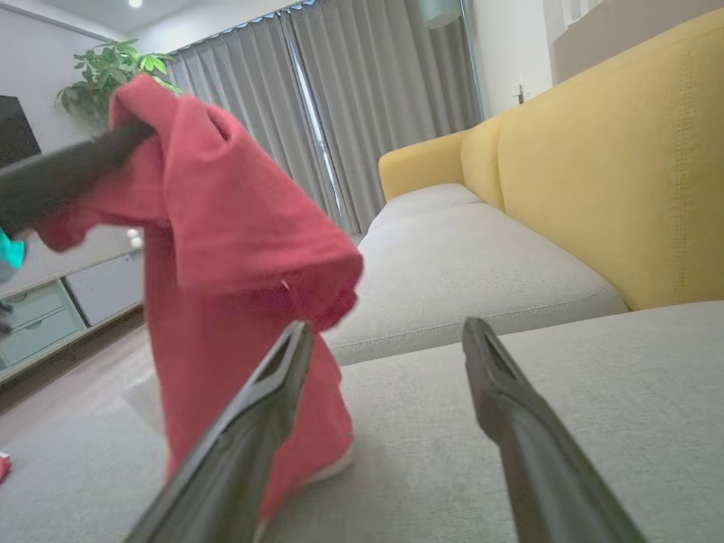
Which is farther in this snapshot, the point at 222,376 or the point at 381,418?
the point at 381,418

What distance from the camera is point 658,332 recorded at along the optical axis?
0.349m

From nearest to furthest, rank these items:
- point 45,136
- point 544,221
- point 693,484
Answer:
1. point 693,484
2. point 544,221
3. point 45,136

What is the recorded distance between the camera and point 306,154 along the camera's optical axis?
3.671 m

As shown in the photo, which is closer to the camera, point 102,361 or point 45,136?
point 102,361

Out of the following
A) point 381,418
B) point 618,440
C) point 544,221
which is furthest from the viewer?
point 544,221

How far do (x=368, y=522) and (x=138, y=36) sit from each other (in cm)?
453.3

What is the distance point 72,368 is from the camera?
2075mm

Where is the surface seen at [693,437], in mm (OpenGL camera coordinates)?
(215, -107, -217)

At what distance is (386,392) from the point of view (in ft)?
1.185

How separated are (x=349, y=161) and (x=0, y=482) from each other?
136.63 inches

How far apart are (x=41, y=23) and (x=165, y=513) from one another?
393.5cm

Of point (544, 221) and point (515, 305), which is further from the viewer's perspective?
point (544, 221)

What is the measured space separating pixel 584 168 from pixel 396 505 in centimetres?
68.8

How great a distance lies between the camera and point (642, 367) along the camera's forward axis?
0.299m

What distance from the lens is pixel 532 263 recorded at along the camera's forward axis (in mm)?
672

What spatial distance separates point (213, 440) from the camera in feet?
0.225

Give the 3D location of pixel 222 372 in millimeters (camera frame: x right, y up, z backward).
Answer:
(-83, -60, -220)

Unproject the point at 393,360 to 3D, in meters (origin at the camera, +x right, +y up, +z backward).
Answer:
(0.037, -0.107, -0.438)

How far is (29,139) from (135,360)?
1.629 metres

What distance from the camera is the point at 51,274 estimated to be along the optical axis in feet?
7.828

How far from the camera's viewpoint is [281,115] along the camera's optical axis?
142.05 inches

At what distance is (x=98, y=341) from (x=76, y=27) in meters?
2.468
